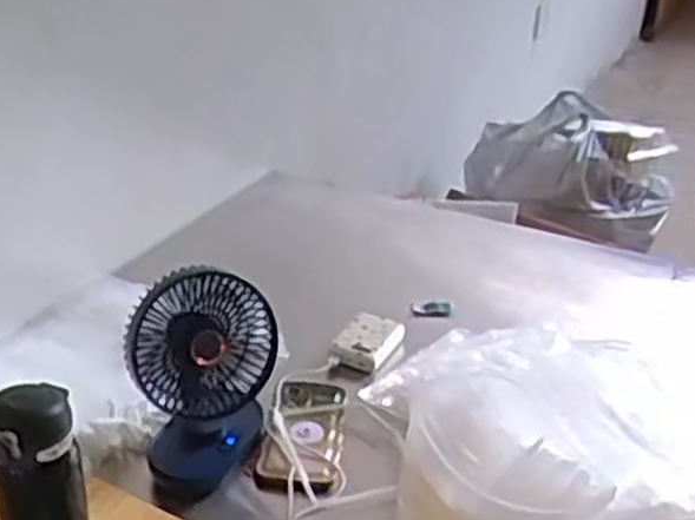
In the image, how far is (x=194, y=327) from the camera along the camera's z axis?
0.95m

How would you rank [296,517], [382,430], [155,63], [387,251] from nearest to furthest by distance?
[296,517], [382,430], [155,63], [387,251]

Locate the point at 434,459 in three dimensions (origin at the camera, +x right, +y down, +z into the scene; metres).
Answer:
(0.058, 0.135, 0.643)

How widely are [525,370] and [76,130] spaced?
0.78 metres

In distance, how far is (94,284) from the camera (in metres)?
1.26

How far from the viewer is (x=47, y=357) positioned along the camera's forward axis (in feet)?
3.59

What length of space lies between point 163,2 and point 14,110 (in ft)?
0.98

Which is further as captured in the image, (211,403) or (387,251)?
(387,251)

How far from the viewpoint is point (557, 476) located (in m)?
0.66

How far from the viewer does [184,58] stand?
1.36 meters

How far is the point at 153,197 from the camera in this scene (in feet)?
5.25

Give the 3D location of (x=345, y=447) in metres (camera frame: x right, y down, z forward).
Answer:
(-0.003, 0.199, 0.998)

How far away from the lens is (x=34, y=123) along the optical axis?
143.5 cm

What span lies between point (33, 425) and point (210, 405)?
1.190ft

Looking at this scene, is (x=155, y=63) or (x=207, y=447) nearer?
(x=207, y=447)

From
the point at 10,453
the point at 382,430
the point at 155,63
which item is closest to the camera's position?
the point at 10,453

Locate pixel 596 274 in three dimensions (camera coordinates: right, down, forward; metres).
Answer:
(0.379, 0.023, 1.510)

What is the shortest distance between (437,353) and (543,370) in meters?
0.12

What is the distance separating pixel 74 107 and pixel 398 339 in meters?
0.62

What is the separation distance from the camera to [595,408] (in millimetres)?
1111

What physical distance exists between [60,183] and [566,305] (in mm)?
831

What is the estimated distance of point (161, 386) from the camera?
2.984 feet
